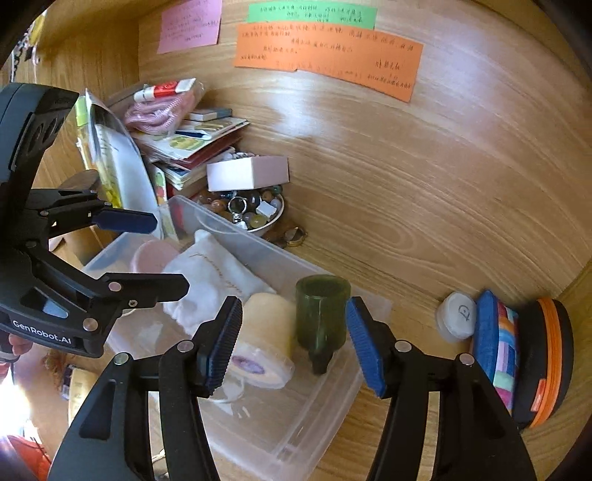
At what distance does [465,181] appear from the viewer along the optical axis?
173 millimetres

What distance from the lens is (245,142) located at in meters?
0.277

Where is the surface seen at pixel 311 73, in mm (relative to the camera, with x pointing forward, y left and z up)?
(185, -19, 176)

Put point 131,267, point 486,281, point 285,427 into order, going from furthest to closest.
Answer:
1. point 486,281
2. point 131,267
3. point 285,427

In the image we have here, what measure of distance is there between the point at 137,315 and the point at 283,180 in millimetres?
237

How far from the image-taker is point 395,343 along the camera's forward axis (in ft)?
0.251

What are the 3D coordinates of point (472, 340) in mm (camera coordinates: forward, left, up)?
(204, -229, -121)

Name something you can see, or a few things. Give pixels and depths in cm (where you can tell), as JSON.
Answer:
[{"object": "clear bin", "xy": [296, 437]}, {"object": "green bottle", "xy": [322, 315], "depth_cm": 15.4}]

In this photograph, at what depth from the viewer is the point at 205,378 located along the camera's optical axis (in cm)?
6.4

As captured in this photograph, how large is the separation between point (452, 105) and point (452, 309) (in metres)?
0.231

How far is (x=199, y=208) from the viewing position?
9.08 inches

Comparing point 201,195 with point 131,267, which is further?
point 201,195

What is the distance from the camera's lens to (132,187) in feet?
0.851

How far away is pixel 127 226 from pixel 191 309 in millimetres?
88

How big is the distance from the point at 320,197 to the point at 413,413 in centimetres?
25.7

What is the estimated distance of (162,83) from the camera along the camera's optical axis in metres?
0.269

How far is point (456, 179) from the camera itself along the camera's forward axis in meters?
0.178

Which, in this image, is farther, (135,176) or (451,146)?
(135,176)
